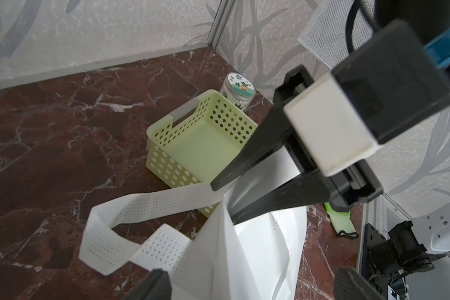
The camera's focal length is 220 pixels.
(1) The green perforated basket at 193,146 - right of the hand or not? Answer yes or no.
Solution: no
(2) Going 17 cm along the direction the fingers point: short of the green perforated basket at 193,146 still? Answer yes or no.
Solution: yes
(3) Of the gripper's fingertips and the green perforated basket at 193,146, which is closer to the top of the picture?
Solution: the green perforated basket at 193,146
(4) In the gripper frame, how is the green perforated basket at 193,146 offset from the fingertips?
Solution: left 12.6 cm, then down 11.0 cm, then forward 36.9 cm
